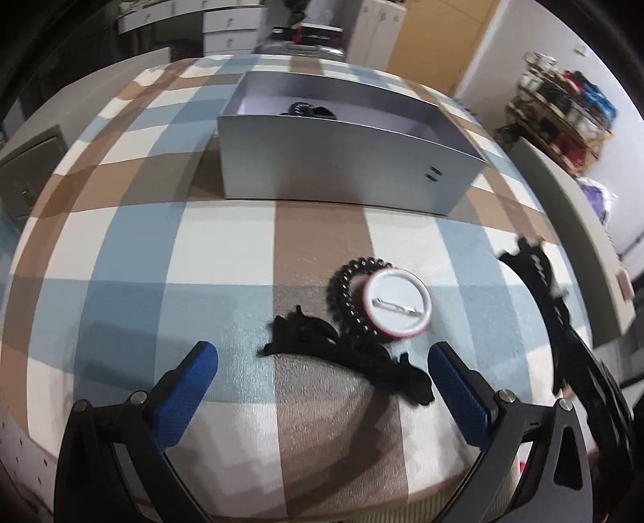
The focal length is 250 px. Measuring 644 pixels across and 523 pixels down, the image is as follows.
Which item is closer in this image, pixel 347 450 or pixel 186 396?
pixel 186 396

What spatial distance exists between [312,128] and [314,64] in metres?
0.422

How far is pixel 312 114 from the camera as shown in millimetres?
148

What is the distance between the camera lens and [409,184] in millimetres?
160

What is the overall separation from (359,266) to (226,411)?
0.350 ft

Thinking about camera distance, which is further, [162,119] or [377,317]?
[162,119]

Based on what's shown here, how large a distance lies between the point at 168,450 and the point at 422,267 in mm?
189

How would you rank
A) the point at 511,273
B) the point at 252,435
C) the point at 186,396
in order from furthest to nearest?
the point at 511,273 → the point at 252,435 → the point at 186,396

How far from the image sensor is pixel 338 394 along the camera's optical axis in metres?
0.114

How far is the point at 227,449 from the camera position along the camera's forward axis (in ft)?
0.296

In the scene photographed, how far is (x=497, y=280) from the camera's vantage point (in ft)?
0.568

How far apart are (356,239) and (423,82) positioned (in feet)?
7.864

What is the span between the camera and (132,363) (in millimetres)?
97

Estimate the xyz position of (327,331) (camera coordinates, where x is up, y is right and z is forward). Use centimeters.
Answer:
(-2.8, 0.3, 12.2)

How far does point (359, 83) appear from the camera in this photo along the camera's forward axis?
165 millimetres

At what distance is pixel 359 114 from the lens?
0.639 feet

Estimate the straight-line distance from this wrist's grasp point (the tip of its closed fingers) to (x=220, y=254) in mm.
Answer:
77

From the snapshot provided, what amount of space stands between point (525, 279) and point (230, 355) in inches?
5.95

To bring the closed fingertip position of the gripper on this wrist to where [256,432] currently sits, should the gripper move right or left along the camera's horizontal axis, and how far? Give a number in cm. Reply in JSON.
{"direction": "left", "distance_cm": 3.1}

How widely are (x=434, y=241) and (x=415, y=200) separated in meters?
0.035

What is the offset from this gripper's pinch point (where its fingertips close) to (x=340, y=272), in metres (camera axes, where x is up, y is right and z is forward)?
(0.036, 0.011, 0.011)

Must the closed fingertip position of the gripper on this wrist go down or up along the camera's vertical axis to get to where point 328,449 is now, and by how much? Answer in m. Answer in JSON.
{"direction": "down", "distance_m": 0.051}

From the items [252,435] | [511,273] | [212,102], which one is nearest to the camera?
[252,435]

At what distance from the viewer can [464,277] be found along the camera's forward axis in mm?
166

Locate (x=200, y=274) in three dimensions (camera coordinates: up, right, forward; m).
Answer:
(0.000, -0.070, 0.129)

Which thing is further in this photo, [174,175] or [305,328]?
[174,175]

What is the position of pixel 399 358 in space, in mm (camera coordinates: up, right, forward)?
(-46, 43, 128)
